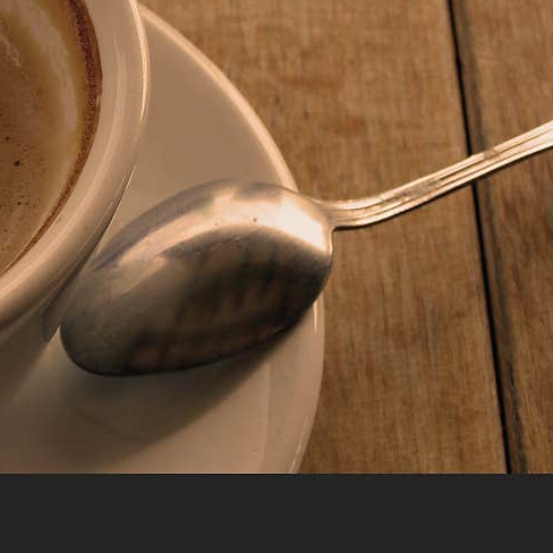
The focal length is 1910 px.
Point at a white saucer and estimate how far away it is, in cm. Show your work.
Location: (185, 401)
Edge pixels: (137, 469), (226, 78)
Apparent span = √((226 - 137)² + (469 - 78)²) = 401 px
Actual span ≈ 6.7 cm
Depth = focal length × actual span / apparent span = 1910 × 6.7 / 401 = 31.9 cm
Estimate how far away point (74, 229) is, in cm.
27.8
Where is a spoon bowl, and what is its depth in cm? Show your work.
Location: (200, 278)
Edge pixels: (64, 341), (329, 219)
Apparent span = √((329 - 64)² + (341 - 219)²) = 292 px
Actual span ≈ 4.9 cm
Depth = focal length × actual span / apparent span = 1910 × 4.9 / 292 = 32.1 cm
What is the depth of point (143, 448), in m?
0.315
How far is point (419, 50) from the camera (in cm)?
39.3
